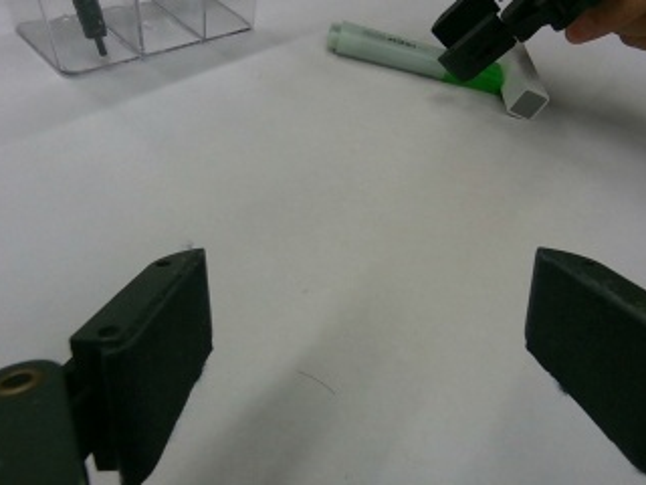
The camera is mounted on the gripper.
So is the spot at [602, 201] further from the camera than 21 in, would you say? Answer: No.
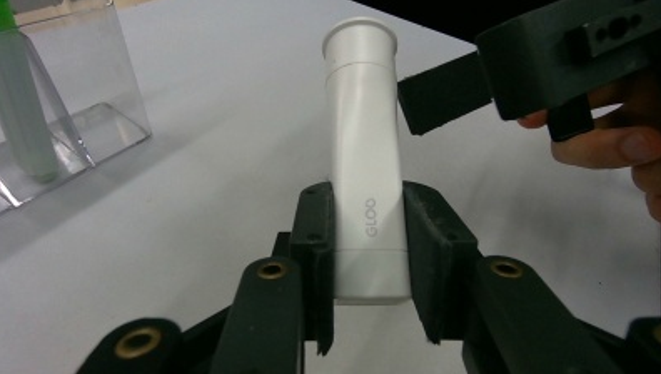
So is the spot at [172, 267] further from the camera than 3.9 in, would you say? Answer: Yes.
